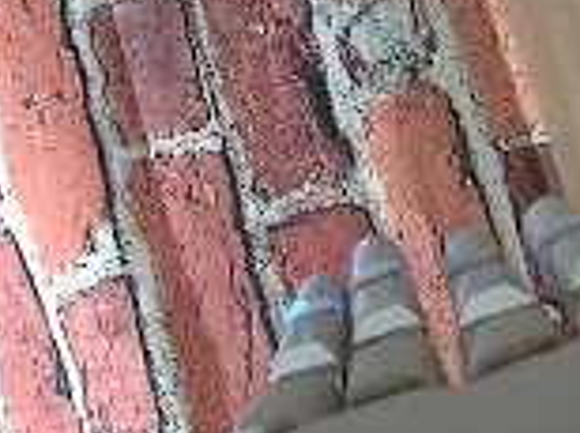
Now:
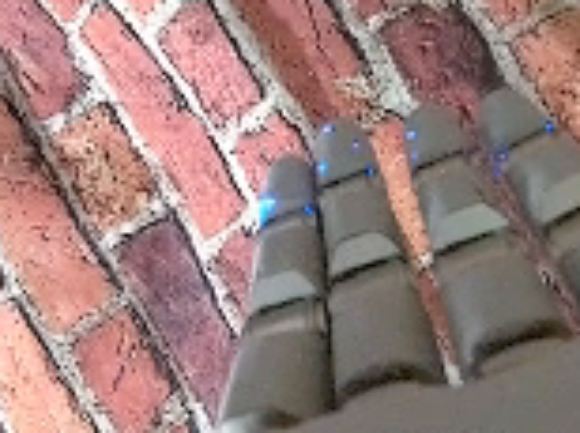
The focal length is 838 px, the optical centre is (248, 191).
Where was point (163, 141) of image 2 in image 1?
[28, 415]
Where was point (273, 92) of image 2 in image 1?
[174, 432]
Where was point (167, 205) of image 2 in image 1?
out of view
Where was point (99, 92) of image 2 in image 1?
out of view
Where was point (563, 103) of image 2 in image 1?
out of view
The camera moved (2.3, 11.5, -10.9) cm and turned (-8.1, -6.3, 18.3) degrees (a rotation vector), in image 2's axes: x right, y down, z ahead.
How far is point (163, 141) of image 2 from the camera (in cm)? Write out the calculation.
Match in image 1: (28, 415)
Lens distortion: small, but non-square pixels can throw off triangulation
Depth ≈ 63.8 cm
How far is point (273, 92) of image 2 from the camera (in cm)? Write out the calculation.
Match in image 1: (174, 432)
Lens distortion: small, but non-square pixels can throw off triangulation
Depth ≈ 56.9 cm
